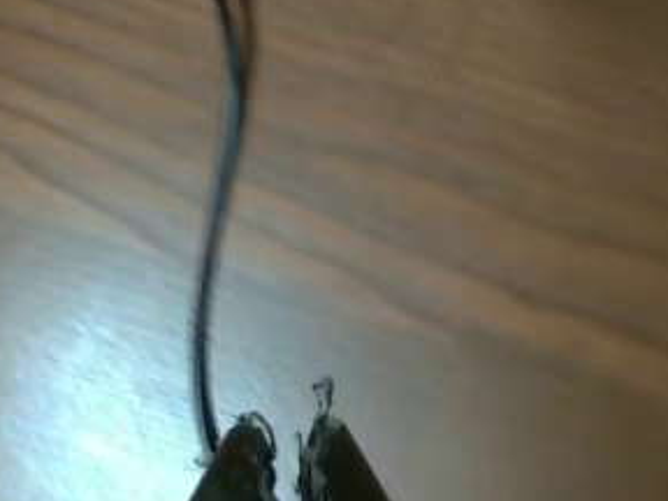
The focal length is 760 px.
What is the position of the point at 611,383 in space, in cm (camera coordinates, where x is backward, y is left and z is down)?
(-26.6, -9.3, 4.5)

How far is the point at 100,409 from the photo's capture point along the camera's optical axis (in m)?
0.273

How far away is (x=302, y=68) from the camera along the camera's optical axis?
0.808ft

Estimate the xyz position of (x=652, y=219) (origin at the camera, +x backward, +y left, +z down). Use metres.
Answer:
(-0.254, -0.103, -0.011)

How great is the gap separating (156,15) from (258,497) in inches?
8.01

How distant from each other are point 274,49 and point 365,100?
0.112 feet

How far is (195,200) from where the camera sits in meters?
0.256

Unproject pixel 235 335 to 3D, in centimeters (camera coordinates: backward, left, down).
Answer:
(-26.6, 3.5, 3.0)

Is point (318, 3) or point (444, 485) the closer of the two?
point (318, 3)

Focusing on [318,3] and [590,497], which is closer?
[318,3]

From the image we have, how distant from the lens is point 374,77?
0.808ft

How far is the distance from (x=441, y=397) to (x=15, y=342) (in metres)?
0.155

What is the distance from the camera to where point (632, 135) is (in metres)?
0.248

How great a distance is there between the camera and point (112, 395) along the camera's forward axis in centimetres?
27.2

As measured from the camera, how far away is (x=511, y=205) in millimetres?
254

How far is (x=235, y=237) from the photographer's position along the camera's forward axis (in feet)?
0.848

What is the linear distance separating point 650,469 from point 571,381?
42mm

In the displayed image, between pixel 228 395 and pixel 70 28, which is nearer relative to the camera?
pixel 70 28

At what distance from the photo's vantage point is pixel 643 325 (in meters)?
0.261

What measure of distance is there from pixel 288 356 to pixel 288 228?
46 mm

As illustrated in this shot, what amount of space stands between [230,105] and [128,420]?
0.121m
